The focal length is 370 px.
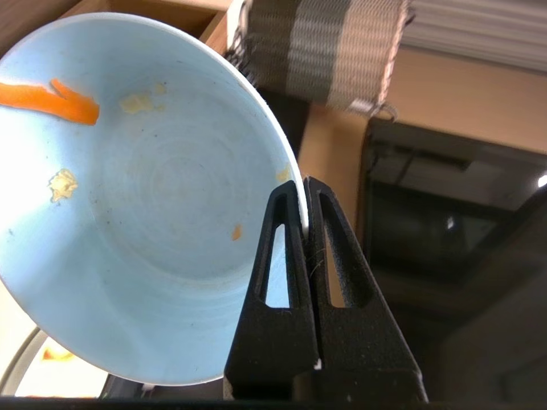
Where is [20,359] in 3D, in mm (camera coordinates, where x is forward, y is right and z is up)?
(350, -246, -150)

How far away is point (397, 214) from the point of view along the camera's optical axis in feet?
2.853

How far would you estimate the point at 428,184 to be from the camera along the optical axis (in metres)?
0.935

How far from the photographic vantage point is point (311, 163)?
3.342ft

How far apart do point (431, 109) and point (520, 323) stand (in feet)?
2.431

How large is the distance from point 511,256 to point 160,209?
88.8 cm

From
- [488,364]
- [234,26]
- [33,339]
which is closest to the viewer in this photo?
[33,339]

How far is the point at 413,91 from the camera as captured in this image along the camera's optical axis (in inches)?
50.10

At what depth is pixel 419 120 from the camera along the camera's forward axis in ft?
3.878

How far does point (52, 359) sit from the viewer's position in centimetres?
38.4

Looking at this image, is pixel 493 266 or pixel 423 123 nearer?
pixel 493 266

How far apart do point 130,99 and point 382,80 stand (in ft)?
2.644

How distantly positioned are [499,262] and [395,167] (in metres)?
0.329

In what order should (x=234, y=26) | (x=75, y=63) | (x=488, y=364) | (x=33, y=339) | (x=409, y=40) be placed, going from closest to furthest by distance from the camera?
(x=75, y=63) → (x=33, y=339) → (x=488, y=364) → (x=234, y=26) → (x=409, y=40)

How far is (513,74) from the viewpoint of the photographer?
1.384 metres

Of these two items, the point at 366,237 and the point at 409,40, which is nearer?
the point at 366,237

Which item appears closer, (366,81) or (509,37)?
(366,81)

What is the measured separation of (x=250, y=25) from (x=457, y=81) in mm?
852

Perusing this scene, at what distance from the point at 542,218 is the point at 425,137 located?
0.353m

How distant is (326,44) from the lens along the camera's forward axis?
857mm

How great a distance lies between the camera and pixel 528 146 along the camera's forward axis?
3.727 ft

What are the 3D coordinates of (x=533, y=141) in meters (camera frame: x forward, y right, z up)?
(1.153, 0.824, 0.202)

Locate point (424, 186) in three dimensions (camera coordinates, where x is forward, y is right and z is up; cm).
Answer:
(92.9, 38.5, 4.7)
